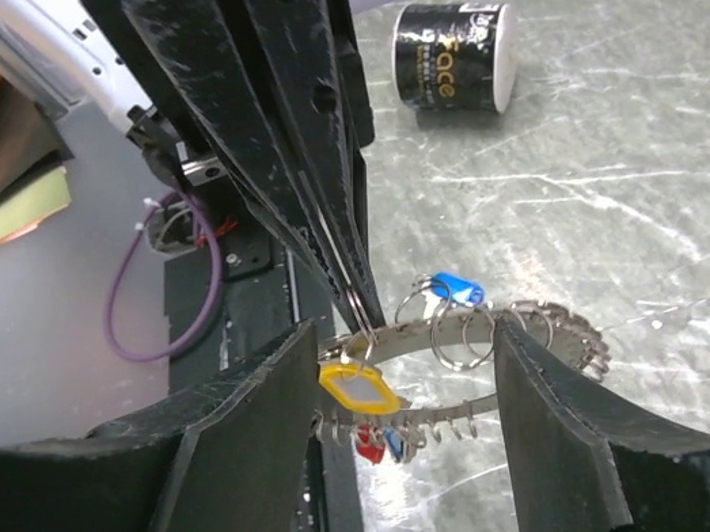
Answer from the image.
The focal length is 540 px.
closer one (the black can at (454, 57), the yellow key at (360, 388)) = the yellow key
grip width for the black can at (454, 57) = 0.115 m
